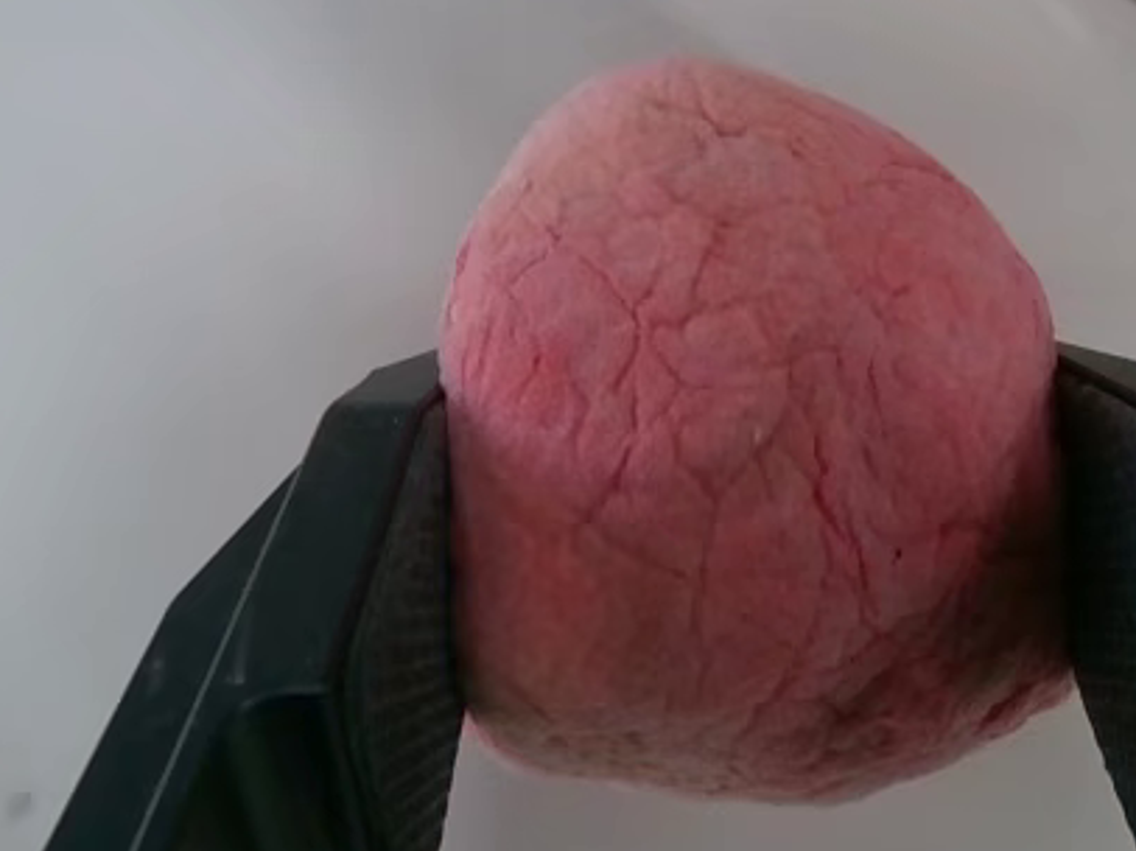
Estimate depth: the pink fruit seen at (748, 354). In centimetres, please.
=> roughly 7.5 cm
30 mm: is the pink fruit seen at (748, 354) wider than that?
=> yes
